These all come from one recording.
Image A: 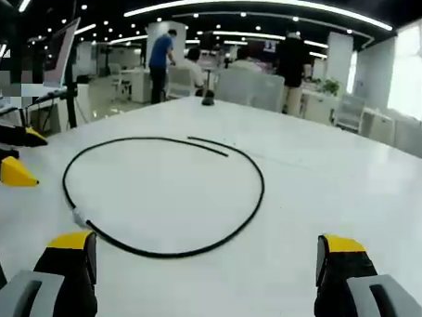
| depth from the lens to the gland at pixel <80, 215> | 25.2 centimeters |
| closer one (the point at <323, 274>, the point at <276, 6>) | the point at <323, 274> |
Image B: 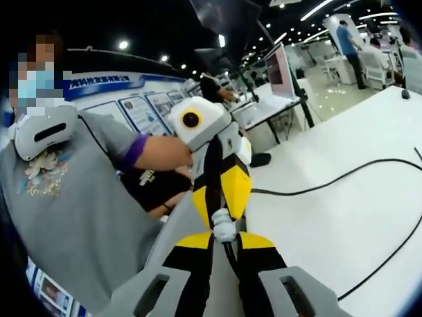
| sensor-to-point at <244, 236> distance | 9.8 centimeters |
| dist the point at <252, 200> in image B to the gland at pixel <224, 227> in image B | 33.8 centimeters |
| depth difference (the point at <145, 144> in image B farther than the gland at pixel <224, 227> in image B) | 26.0 centimeters |
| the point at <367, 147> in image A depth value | 71.4 centimeters |
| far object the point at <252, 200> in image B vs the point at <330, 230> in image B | the point at <252, 200> in image B |
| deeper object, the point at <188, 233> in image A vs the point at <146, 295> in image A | the point at <188, 233> in image A |
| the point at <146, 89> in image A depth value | 394.2 centimeters |
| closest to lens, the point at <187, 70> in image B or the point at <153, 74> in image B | the point at <153, 74> in image B |
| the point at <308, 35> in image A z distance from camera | 476.3 centimeters |
